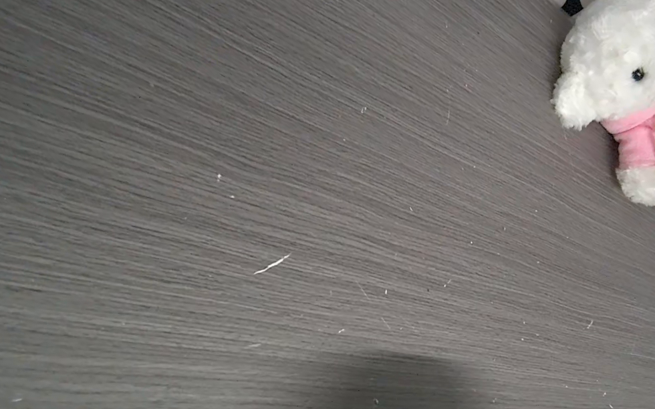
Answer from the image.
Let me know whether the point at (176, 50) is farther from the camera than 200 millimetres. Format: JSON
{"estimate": true}
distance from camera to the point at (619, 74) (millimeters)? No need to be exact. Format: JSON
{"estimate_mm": 407}
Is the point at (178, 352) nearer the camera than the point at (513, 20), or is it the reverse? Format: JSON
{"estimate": "point at (178, 352)"}
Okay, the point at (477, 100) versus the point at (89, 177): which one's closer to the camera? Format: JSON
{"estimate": "point at (89, 177)"}
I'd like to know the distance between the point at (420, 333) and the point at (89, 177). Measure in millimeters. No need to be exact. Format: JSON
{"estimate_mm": 226}
